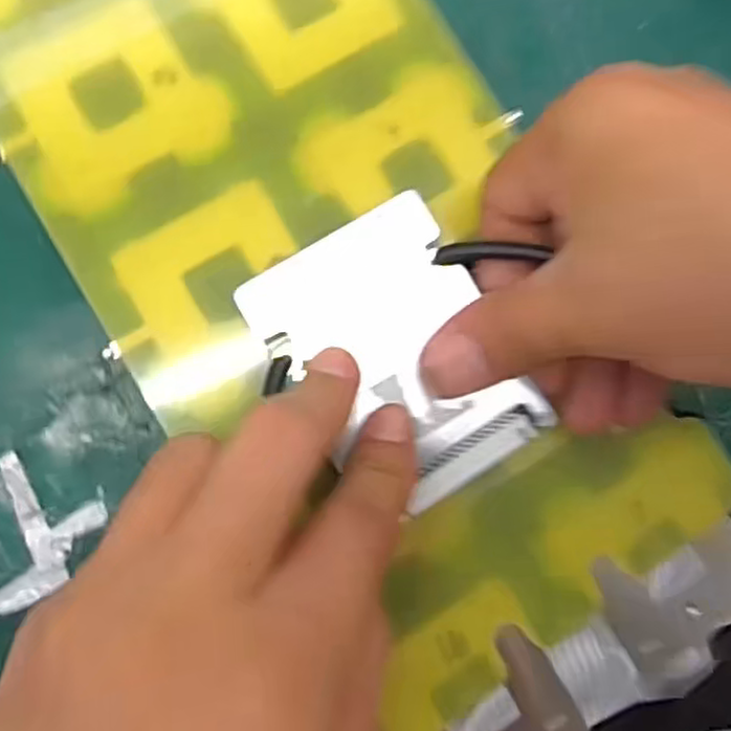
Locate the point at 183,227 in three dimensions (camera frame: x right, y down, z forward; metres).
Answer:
(-0.055, -0.042, 0.220)

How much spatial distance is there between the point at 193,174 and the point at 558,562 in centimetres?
16.0

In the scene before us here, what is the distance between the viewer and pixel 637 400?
0.689ft

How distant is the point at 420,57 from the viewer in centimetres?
22.8

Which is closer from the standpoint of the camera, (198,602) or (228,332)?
(198,602)

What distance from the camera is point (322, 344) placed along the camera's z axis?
0.21 meters

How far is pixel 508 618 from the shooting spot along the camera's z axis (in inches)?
8.76

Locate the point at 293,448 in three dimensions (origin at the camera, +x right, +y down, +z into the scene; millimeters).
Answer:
(-15, 17, 162)

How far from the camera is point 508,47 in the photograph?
1.245 ft

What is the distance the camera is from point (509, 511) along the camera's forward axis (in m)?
0.22

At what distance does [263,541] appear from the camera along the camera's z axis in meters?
0.15

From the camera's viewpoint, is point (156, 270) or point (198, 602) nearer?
point (198, 602)

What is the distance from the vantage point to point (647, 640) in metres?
0.23

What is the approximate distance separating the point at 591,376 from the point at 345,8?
0.14 m

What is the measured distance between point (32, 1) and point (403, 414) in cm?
17.0

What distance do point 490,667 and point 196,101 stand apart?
189mm

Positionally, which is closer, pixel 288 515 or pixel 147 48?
pixel 288 515

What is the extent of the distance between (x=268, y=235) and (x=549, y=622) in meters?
0.14

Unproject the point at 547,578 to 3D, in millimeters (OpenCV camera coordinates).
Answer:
(54, 62, 224)

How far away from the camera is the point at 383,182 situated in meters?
0.23

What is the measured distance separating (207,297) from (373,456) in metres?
0.07
